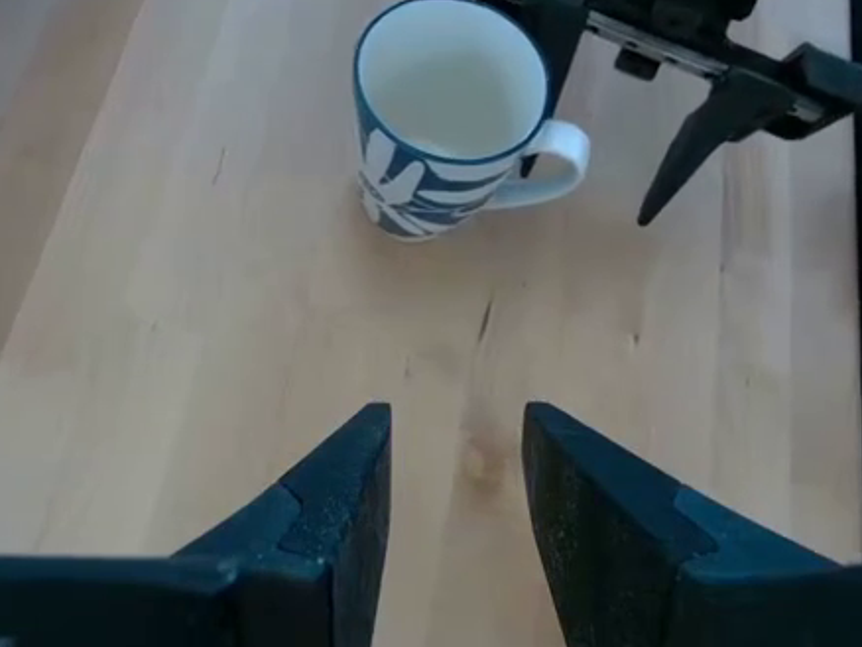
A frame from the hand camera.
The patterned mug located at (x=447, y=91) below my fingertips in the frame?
no
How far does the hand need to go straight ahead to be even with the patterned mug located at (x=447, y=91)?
21.8 cm
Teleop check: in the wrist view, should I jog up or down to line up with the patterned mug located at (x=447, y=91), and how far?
up 5.2 cm
